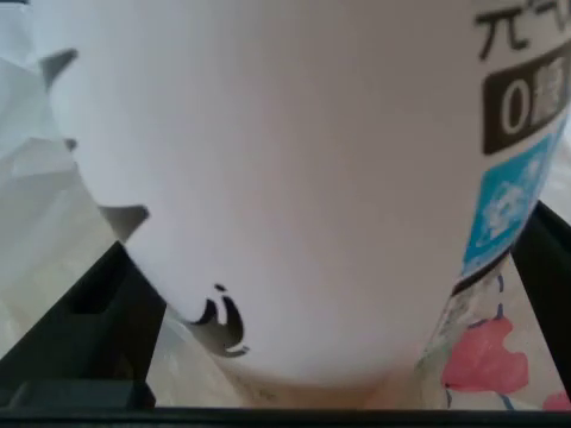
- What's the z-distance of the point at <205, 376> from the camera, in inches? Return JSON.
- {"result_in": 6.4}
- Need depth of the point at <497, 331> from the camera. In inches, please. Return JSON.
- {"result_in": 6.3}
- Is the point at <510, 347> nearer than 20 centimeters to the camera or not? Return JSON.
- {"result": true}
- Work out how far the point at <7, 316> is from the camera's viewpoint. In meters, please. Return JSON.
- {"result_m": 0.226}
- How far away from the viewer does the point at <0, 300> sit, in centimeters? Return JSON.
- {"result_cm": 23.5}
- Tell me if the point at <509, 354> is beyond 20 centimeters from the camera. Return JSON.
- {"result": false}
